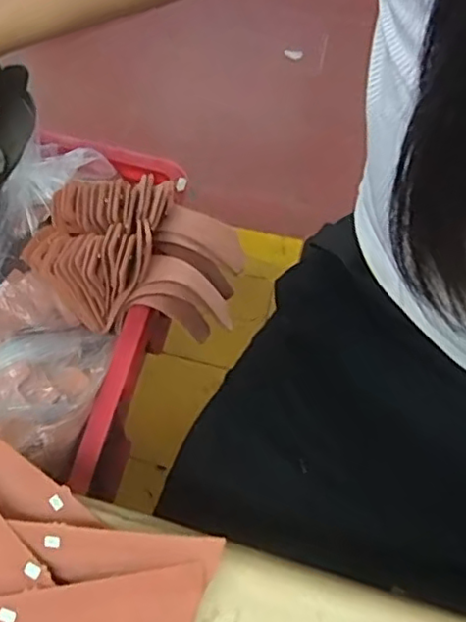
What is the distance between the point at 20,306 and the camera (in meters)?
0.601

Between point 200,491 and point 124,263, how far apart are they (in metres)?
0.208

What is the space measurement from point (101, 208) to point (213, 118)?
109.2cm

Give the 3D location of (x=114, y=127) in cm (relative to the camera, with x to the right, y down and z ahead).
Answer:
(-30.1, -46.4, 150.8)

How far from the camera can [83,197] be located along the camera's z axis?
58.7cm

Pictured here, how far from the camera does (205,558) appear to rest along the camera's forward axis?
1.043 ft

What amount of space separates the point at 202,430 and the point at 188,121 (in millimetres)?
1180

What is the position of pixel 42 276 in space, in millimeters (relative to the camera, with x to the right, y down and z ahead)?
(-183, -36, 579)

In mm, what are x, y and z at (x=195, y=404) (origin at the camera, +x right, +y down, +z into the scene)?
(-77, 163, 1168)

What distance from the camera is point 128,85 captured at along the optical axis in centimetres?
147.1

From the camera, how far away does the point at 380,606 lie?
0.349 metres

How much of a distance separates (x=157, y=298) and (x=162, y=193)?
0.334 ft

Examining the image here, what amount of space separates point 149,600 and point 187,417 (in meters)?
0.851

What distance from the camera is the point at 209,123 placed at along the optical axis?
160.0 cm

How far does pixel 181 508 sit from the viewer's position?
53.5cm

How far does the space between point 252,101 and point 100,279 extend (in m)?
1.135

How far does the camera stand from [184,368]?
1.192 m

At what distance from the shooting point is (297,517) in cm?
51.4
